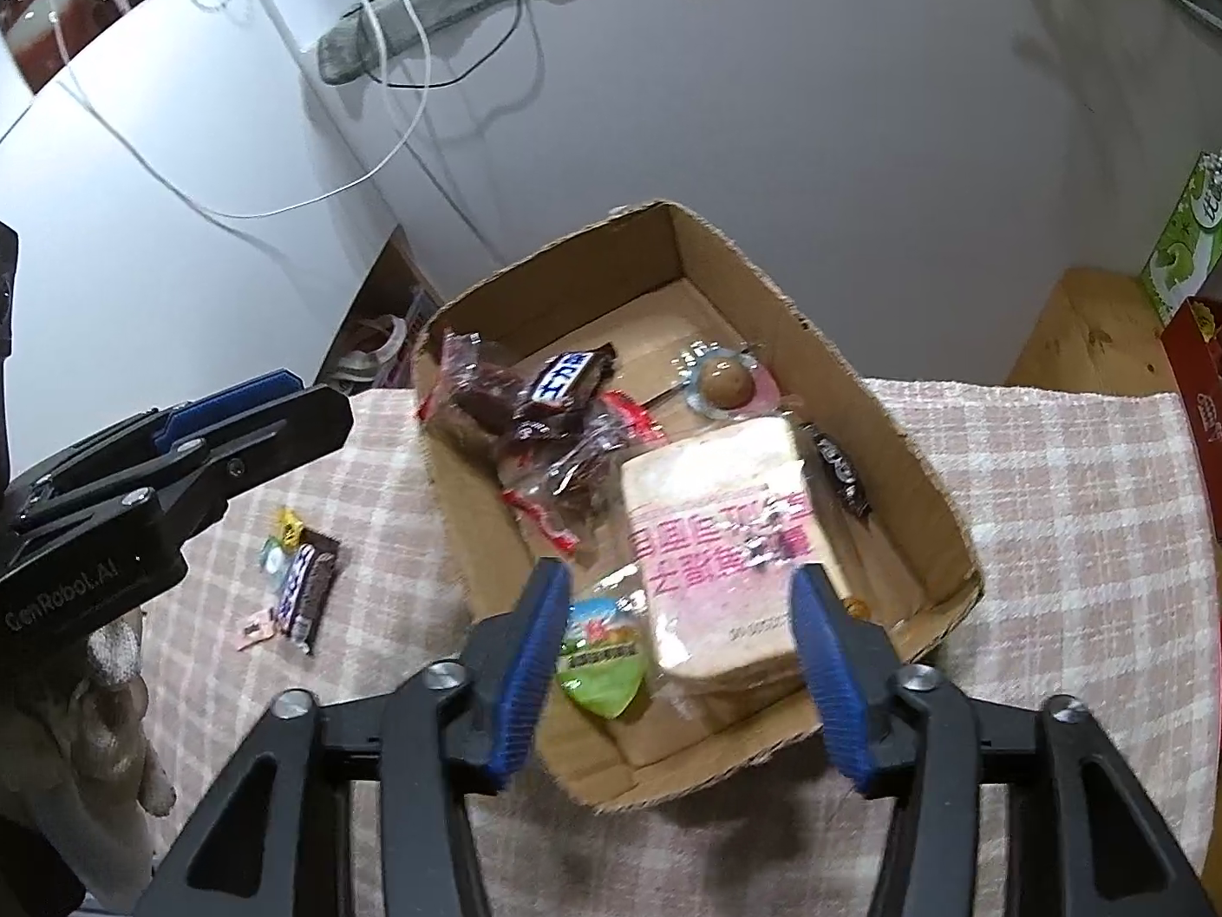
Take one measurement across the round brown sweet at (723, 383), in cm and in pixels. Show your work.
True span ≈ 2.9 cm
Opposite edges: (697, 383), (754, 383)
Span in pixels = 754 - 697 = 57 px
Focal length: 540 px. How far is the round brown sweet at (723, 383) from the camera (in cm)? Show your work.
Depth = focal length · true span / span in pixels = 540 · 2.9 / 57 = 27.5 cm
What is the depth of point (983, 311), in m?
0.70
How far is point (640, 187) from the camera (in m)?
0.61
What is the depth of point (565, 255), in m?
0.29
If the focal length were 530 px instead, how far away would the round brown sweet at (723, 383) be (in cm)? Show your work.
Depth = focal length · true span / span in pixels = 530 · 2.9 / 57 = 27.0 cm
